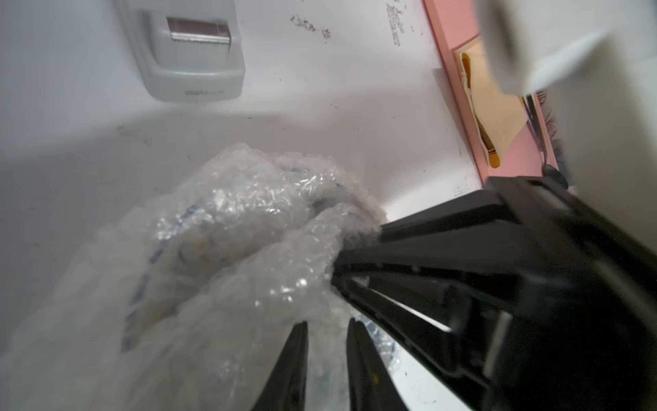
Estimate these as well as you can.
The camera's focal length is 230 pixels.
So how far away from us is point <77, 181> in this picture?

around 10.6 centimeters

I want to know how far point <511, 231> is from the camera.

around 7.4 centimeters

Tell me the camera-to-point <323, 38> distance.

around 19.9 centimeters

